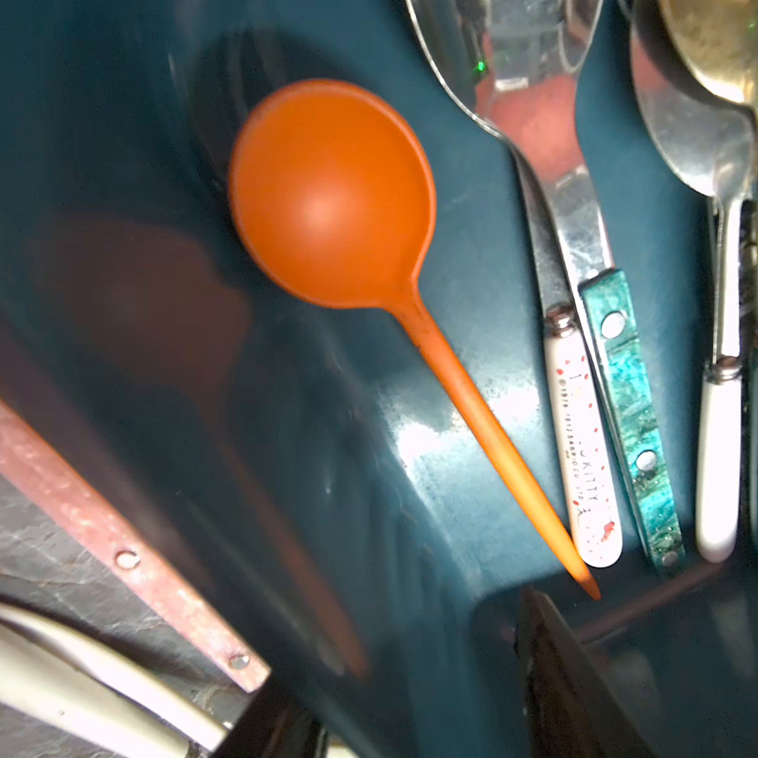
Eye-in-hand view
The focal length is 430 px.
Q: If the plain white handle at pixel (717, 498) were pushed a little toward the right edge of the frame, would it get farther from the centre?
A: yes
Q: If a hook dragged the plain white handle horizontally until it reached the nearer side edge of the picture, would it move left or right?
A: right
